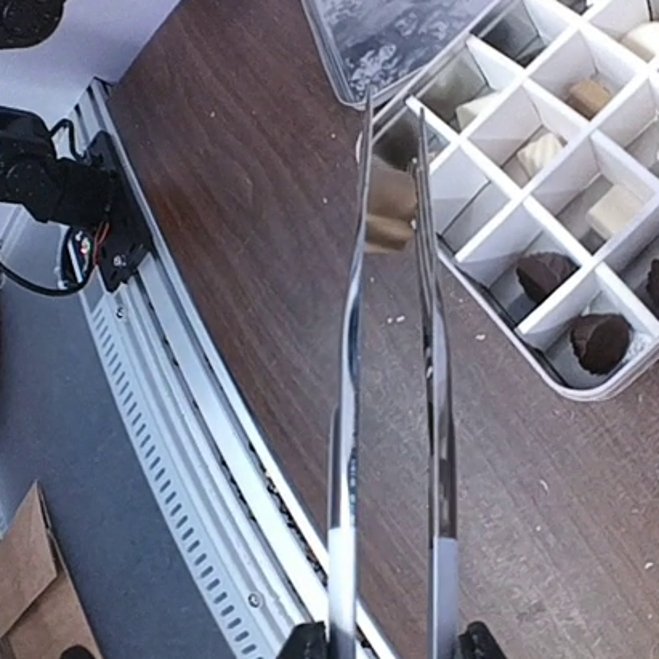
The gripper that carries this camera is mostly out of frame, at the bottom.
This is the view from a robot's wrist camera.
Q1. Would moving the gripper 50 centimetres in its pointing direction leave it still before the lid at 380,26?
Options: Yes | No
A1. No

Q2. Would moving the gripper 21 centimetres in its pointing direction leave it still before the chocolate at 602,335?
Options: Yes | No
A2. No

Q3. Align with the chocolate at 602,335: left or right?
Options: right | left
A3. right

